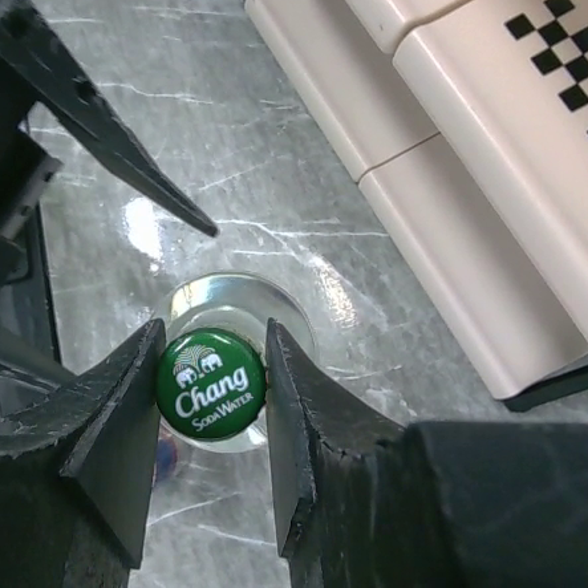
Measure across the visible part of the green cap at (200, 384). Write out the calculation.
Physical size ≈ 2.0 cm
Opposite edges: (157, 384), (266, 384)
Size in pixels = 266 - 157 = 109 px
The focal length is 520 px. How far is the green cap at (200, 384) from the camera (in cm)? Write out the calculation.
Distance from the camera = focal length * physical size / size in pixels = 520 * 2.0 / 109 = 9.5 cm
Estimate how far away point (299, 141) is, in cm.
52.7
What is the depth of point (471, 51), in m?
0.28
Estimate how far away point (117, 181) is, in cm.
54.3
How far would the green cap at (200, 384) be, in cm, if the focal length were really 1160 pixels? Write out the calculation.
Distance from the camera = focal length * physical size / size in pixels = 1160 * 2.0 / 109 = 21.3 cm
